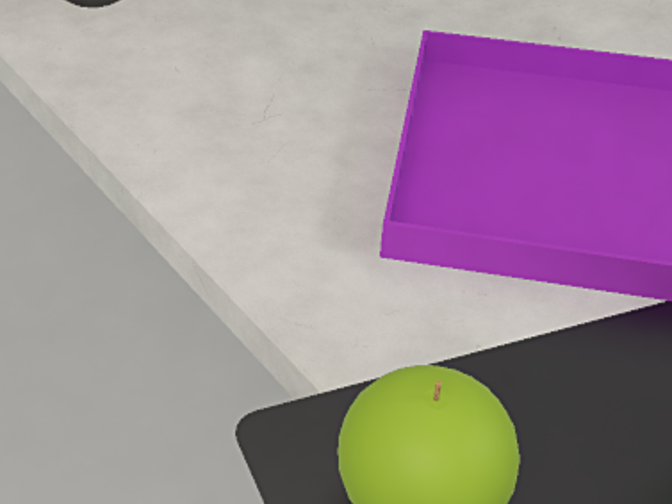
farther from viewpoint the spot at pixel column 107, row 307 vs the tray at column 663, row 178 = the spot at pixel column 107, row 307
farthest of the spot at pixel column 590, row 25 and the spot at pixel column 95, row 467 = the spot at pixel column 95, row 467
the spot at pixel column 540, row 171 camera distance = 0.788 metres
